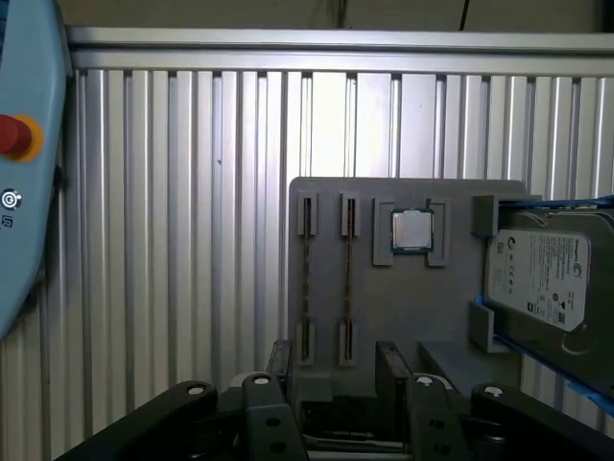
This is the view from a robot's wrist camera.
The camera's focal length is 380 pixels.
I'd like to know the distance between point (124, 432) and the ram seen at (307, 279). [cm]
25.1 centimetres.
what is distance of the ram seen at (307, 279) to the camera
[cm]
33.0 centimetres.
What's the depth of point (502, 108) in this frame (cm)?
32.9 centimetres.
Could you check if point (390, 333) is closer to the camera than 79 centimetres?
Yes.
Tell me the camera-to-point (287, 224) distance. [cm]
33.6 centimetres.
